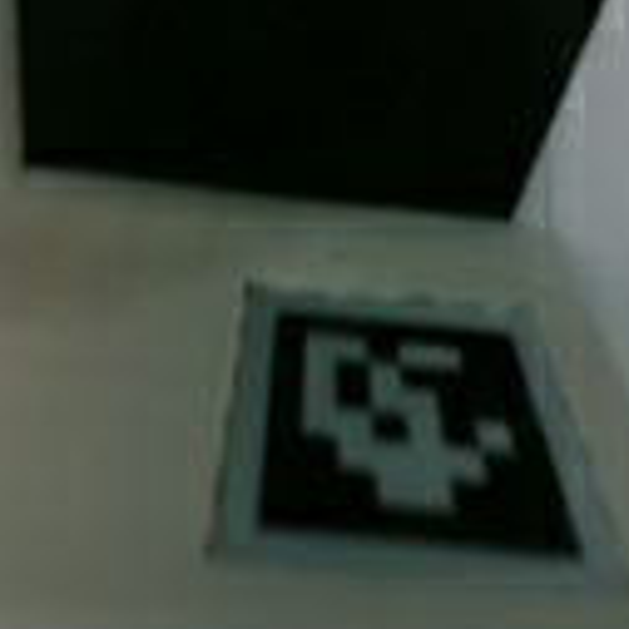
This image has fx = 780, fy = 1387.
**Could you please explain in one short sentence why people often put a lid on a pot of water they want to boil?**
A lid traps heat, so the water boils faster.

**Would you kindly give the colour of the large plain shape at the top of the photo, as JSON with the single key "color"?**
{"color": "black"}

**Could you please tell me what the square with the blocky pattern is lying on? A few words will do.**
On a pale, flat surface

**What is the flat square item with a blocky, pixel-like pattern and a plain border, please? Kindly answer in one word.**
Tag

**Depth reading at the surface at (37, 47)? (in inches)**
3.2 inches

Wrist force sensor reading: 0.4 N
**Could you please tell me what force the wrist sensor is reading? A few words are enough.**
0.4 N

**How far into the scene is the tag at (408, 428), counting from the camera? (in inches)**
2.4 inches

